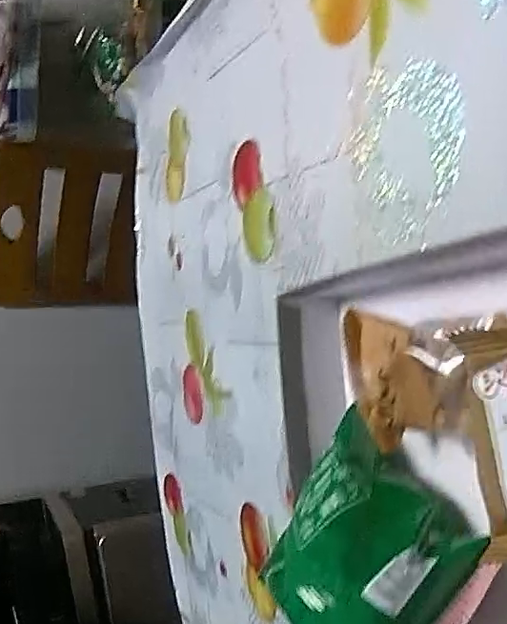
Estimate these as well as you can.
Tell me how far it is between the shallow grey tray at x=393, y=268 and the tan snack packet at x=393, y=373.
Approx. 4.4 cm.
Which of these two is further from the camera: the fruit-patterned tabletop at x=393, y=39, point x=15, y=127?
Point x=15, y=127.
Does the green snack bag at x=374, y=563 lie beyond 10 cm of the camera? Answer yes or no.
Yes.
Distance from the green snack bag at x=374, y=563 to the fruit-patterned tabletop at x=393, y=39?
Approx. 24.7 cm.
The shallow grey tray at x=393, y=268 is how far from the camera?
Approx. 29.1 cm.
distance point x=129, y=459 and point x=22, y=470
Approx. 25.7 cm.
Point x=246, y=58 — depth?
Approx. 48.9 cm.
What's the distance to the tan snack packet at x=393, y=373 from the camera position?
Approx. 28.4 cm.
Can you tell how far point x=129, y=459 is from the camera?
Approx. 161.7 cm.
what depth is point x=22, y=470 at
Approx. 152.3 cm.
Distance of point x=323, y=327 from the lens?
Approx. 38.5 cm.
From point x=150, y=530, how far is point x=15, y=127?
Approx. 80.7 cm.
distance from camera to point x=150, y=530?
Approx. 125.6 cm.
